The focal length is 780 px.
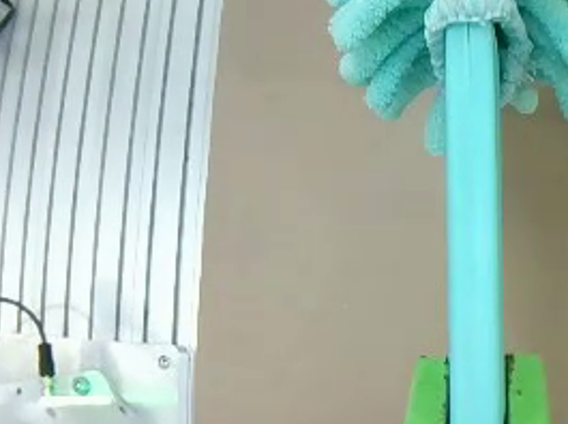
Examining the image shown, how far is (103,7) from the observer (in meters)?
0.75

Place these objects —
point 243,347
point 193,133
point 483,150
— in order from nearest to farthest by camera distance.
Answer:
point 483,150
point 243,347
point 193,133

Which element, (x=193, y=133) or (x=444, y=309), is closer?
(x=444, y=309)

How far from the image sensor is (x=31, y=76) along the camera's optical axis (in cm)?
77.0

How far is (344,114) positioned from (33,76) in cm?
43.3

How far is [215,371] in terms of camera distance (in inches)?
18.62

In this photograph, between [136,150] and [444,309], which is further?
[136,150]

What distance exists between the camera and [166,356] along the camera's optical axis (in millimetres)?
644

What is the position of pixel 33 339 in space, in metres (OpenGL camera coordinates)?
(-0.236, -0.118, -0.691)

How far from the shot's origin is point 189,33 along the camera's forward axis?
70.2 cm

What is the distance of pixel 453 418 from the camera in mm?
127

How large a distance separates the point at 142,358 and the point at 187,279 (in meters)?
0.08

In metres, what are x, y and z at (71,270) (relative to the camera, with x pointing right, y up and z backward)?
(-0.199, -0.055, -0.703)

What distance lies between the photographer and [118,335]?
0.68m

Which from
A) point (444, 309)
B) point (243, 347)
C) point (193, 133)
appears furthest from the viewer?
point (193, 133)

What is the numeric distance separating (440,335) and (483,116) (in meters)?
0.30

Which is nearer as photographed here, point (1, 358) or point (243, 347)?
point (243, 347)

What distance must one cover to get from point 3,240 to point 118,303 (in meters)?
0.16

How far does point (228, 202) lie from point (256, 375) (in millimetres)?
109

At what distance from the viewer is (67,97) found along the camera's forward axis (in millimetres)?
745

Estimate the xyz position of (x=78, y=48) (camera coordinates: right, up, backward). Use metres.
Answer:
(-0.211, 0.161, -0.752)

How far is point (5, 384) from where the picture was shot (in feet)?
2.25

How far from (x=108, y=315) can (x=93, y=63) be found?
24.5 cm
